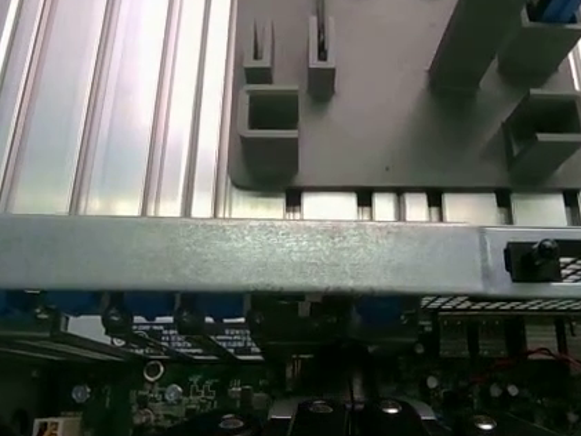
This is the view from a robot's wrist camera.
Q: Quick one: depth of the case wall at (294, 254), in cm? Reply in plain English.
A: From where the picture was taken, the case wall at (294, 254) is about 11.9 cm away.
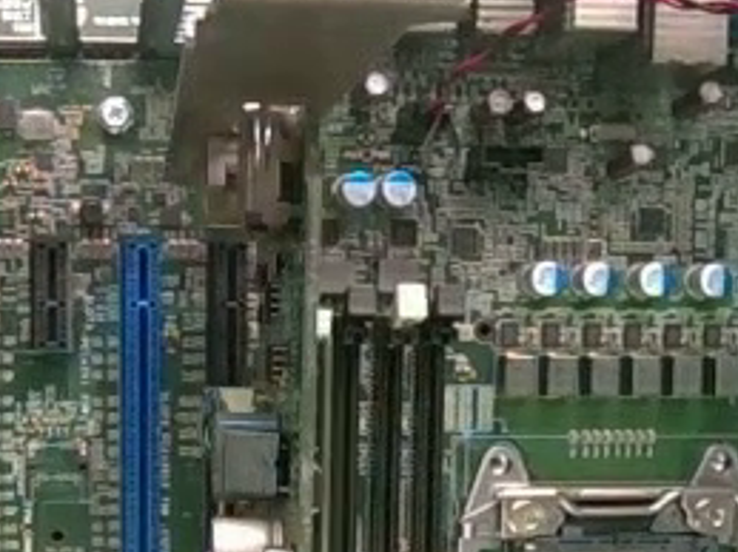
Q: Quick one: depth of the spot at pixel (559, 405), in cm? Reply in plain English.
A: From where the picture was taken, the spot at pixel (559, 405) is about 28.4 cm away.
